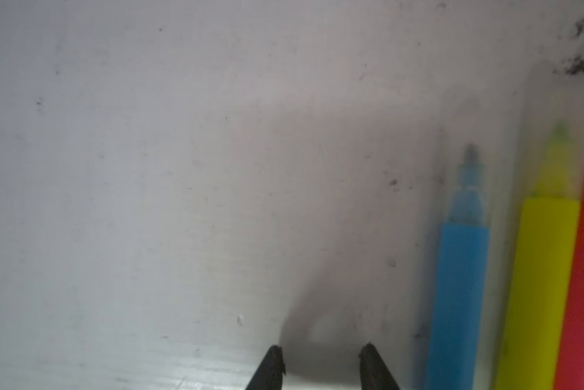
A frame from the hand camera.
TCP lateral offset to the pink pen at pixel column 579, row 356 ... right: 9 centimeters
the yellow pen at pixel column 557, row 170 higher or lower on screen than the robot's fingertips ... higher
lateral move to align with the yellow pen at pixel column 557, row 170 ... right: 9 centimeters
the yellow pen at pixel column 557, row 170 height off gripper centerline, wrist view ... up: 6 centimeters
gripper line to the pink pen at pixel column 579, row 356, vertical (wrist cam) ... up: 1 centimeter
